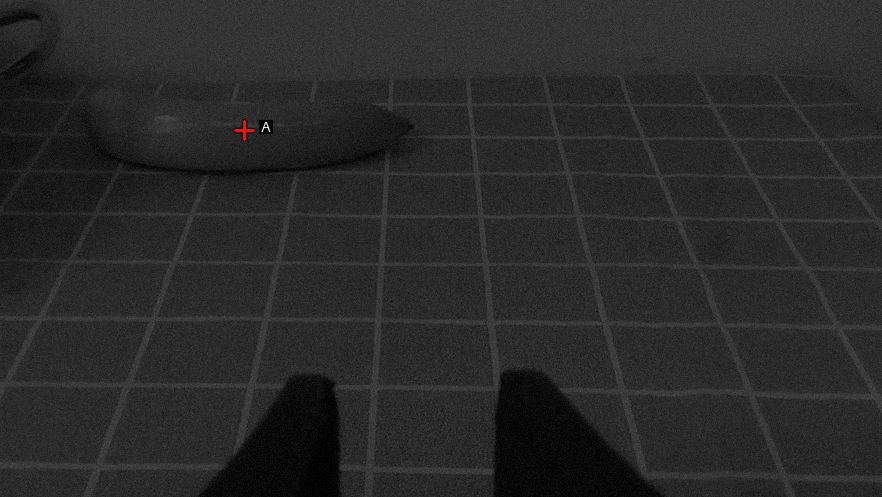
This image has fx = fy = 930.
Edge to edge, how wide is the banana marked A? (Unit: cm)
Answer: 3.6
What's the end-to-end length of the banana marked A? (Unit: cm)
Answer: 16.6
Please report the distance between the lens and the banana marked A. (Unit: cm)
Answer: 47.9
